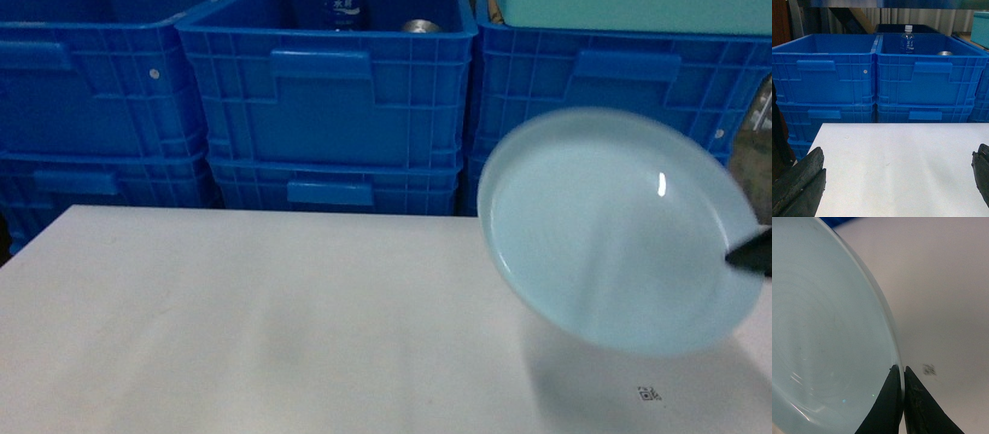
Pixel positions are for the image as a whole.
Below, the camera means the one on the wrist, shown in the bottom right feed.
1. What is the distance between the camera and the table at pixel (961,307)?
23.0 centimeters
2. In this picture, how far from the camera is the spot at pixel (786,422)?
16.8 centimeters
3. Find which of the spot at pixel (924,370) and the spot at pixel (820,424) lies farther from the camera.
the spot at pixel (924,370)
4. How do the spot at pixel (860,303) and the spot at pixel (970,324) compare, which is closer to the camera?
the spot at pixel (860,303)
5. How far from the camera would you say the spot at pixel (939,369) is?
23.0 centimeters
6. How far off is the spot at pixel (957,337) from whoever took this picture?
22.6 centimeters
